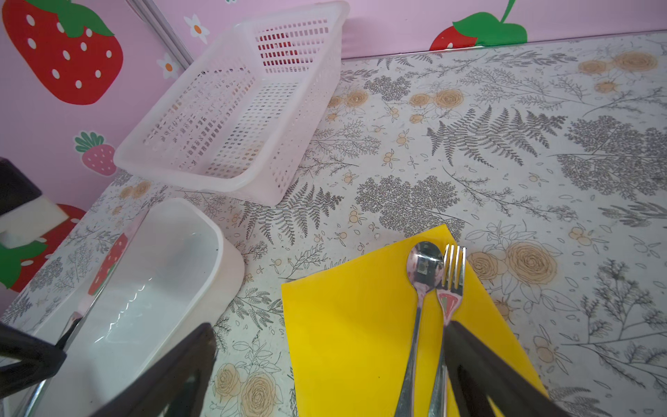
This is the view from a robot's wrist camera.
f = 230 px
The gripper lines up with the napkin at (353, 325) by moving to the right.
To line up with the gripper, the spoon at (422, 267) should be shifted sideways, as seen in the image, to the left.
